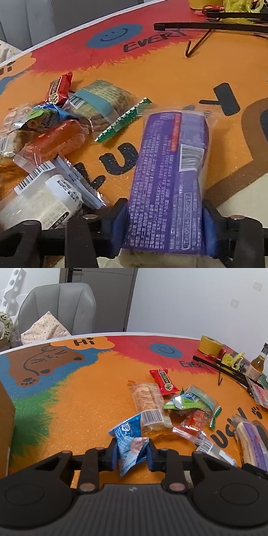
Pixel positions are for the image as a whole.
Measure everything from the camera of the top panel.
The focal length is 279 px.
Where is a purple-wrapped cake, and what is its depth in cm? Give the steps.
Pixel: (171, 176)
Edge pixels: (132, 186), (201, 197)
Size in the image = √((201 - 132)² + (197 - 186)²) = 70 px
Actual size ≈ 3.5 cm
Distance from the camera = focal length × actual size / size in the image = 279 × 3.5 / 70 = 13.9 cm
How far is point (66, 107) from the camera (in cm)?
24.7
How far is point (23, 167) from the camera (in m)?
0.196
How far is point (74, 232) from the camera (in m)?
0.083
